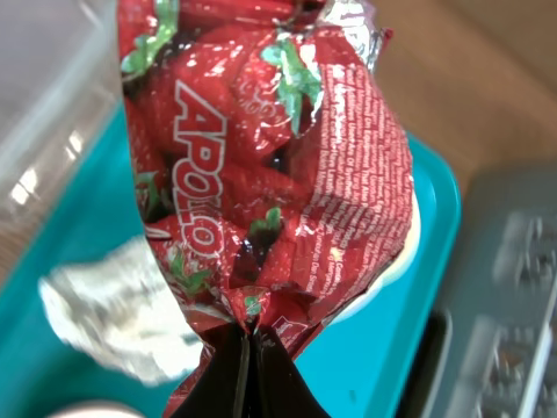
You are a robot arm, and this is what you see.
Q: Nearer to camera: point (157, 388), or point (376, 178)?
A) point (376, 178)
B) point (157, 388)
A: A
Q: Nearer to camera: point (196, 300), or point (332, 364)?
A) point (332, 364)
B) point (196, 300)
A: B
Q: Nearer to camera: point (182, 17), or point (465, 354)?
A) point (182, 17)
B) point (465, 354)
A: A
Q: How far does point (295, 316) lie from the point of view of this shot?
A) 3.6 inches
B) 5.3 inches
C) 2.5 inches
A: A
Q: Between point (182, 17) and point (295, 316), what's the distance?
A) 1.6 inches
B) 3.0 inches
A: B
